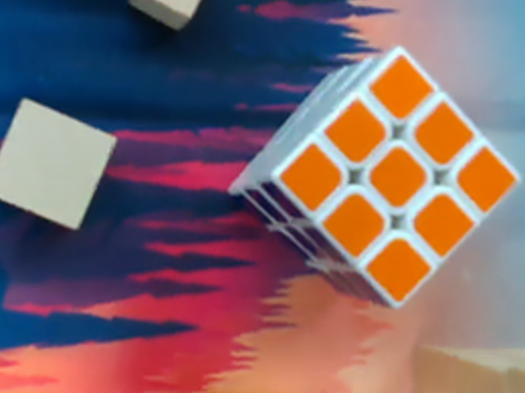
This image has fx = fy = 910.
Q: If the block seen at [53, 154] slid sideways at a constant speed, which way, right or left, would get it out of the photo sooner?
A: Left.
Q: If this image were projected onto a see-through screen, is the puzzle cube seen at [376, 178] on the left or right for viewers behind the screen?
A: Left.
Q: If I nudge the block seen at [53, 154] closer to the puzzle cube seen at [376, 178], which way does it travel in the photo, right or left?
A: Right.
